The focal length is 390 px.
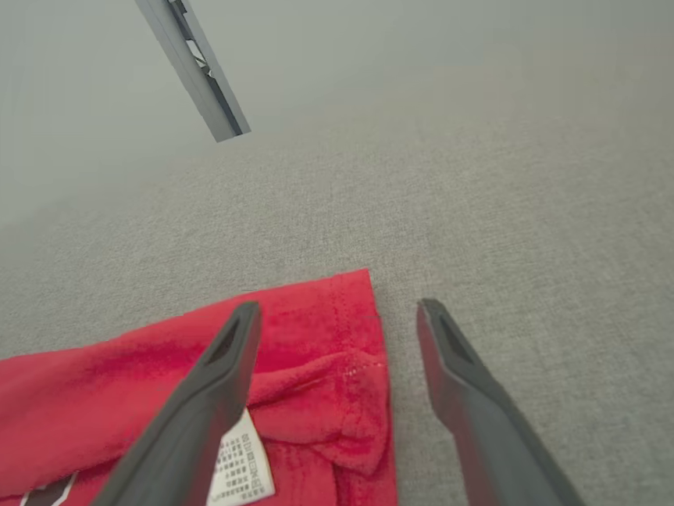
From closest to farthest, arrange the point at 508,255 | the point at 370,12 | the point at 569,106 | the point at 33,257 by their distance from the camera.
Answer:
the point at 508,255
the point at 569,106
the point at 33,257
the point at 370,12

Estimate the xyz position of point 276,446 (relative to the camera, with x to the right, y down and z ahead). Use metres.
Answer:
(-0.021, 0.067, 0.129)

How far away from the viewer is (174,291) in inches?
8.37

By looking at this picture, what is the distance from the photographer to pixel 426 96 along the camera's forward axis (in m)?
0.315

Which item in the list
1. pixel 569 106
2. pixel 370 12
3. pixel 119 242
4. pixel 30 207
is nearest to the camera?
pixel 569 106

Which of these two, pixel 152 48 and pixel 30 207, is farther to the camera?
pixel 30 207

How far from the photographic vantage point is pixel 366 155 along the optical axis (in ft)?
0.858

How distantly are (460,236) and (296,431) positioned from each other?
4.37 inches

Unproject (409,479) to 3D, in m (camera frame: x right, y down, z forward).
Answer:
(0.022, 0.070, 0.114)

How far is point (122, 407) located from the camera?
0.151 meters

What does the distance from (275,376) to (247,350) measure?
5.1cm

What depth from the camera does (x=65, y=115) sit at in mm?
687

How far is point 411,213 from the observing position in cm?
19.9

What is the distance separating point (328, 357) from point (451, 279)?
64mm

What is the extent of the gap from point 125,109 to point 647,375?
0.784 m

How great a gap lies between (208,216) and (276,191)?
52 millimetres

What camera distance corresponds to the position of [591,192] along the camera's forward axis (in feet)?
0.587

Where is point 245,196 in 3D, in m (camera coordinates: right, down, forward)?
(-0.064, -0.039, 0.269)

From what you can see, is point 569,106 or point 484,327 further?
point 569,106

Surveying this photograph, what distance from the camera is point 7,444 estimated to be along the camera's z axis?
6.20 inches

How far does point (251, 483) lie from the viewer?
0.120m

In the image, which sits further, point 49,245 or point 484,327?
point 49,245

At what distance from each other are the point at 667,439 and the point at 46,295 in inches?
13.22
